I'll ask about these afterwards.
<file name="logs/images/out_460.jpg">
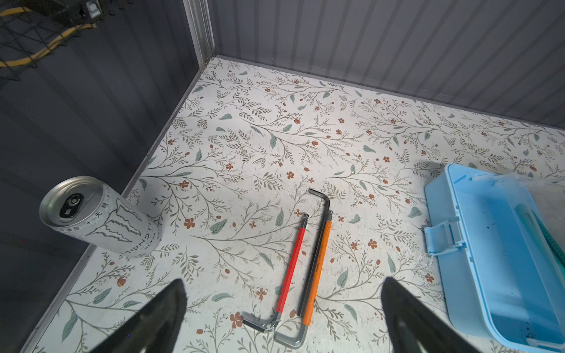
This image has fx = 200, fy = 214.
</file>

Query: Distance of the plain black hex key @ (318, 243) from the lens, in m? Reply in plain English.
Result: The estimated depth of the plain black hex key @ (318, 243) from the camera is 0.34 m.
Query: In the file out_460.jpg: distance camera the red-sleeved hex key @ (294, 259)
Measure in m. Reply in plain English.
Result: In camera coordinates, the red-sleeved hex key @ (294, 259) has a depth of 0.33 m.
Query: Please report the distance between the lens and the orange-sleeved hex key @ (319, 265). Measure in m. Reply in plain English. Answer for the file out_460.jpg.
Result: The orange-sleeved hex key @ (319, 265) is at a depth of 0.32 m.
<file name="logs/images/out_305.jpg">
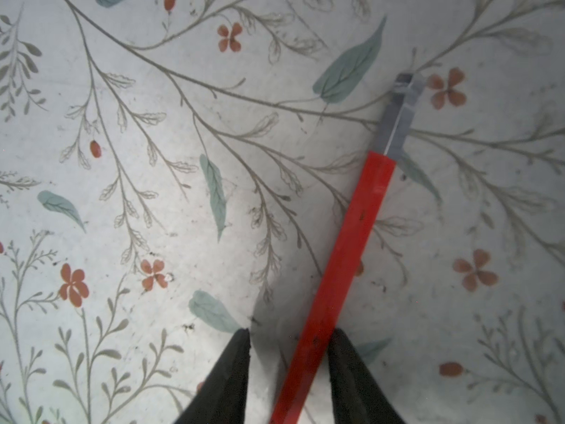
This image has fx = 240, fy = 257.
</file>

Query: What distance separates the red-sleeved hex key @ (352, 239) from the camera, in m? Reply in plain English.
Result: The estimated depth of the red-sleeved hex key @ (352, 239) from the camera is 0.09 m.
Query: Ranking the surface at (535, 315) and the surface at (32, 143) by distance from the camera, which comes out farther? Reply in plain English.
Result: Between the surface at (535, 315) and the surface at (32, 143), the one lying at greater depth is the surface at (32, 143).
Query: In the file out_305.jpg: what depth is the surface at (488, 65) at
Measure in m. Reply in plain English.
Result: The distance from the camera to the surface at (488, 65) is 0.08 m.
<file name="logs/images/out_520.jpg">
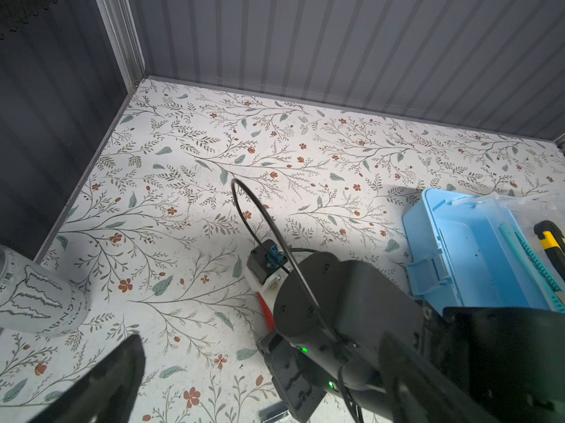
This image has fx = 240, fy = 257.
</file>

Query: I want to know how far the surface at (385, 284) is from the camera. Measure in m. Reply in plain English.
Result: Looking through the camera, the surface at (385, 284) is about 0.14 m away.
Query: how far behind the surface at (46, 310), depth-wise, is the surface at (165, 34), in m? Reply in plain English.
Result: In this image, the surface at (165, 34) is behind the surface at (46, 310) by roughly 0.30 m.
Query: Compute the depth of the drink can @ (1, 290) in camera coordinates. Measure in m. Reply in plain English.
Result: In camera coordinates, the drink can @ (1, 290) has a depth of 0.17 m.
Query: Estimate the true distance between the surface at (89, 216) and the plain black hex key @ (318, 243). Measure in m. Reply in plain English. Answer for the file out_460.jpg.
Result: A string stretched from the surface at (89, 216) to the plain black hex key @ (318, 243) would measure 0.30 m.
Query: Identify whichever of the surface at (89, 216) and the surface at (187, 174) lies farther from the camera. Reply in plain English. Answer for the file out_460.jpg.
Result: Given the surface at (89, 216) and the surface at (187, 174), the farther one from the lens is the surface at (187, 174).
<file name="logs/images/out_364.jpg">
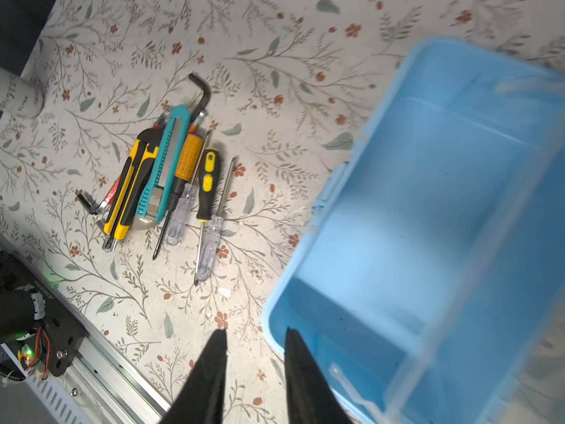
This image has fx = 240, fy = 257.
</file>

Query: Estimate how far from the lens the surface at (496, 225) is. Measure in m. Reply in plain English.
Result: In camera coordinates, the surface at (496, 225) has a depth of 0.24 m.
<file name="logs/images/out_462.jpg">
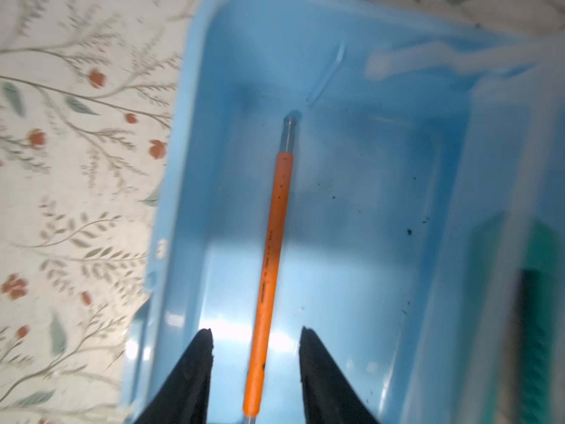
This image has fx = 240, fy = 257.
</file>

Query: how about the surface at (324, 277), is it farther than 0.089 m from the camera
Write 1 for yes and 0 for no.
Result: 1
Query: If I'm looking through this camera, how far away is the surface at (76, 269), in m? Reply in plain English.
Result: Along the camera's viewing axis, the surface at (76, 269) is 0.14 m out.
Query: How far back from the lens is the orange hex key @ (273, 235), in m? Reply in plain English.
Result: The z-distance from the camera to the orange hex key @ (273, 235) is 0.15 m.
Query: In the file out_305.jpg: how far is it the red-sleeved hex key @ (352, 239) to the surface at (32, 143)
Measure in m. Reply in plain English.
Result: The vector from the red-sleeved hex key @ (352, 239) to the surface at (32, 143) has a length of 0.16 m.
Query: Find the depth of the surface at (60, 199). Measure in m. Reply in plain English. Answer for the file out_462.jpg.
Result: From where the picture was taken, the surface at (60, 199) is about 0.14 m away.
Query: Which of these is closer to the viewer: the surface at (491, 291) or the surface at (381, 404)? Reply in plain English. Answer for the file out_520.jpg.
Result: Between the surface at (491, 291) and the surface at (381, 404), the lens is nearest to the surface at (381, 404).
